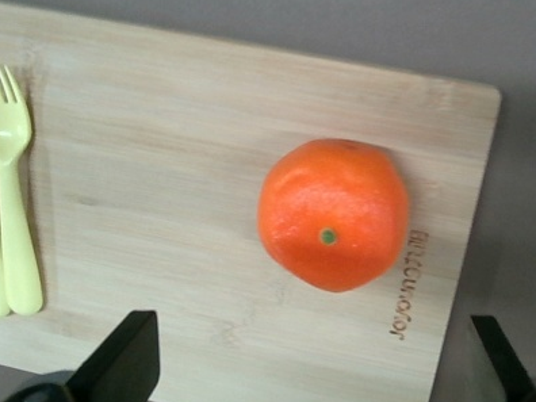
[request] Left or right of the gripper: the pale wooden cutting board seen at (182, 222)?
[reply] left
[request] What's the planar correction from the current tool axis to the small round bright orange fruit, in inches? Number only. Use signs: + is right and up.
[reply] [0.1, 1.0]
[request] How far forward is the pale wooden cutting board, measured from the fingertips along where the gripper points, in inches? Number only.
[reply] 5.7
[request] By how much should the gripper move forward to bring its tips level with the small round bright orange fruit, in inches? Number only.
[reply] 3.1
